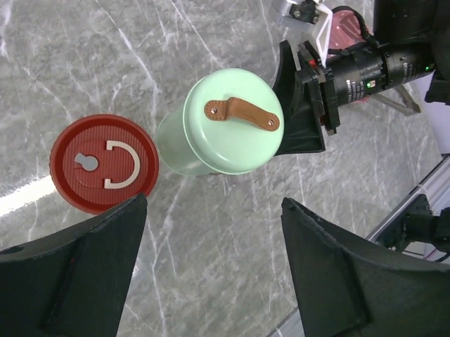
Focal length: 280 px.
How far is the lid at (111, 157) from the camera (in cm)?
29.6
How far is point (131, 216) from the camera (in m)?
0.125
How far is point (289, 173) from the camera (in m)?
0.501
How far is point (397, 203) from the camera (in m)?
0.637
